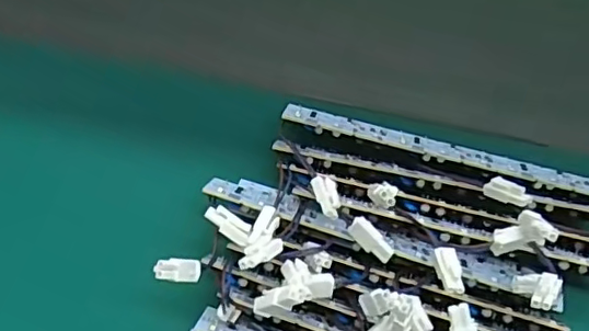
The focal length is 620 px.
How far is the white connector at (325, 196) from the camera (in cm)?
32.1
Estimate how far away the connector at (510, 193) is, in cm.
33.1
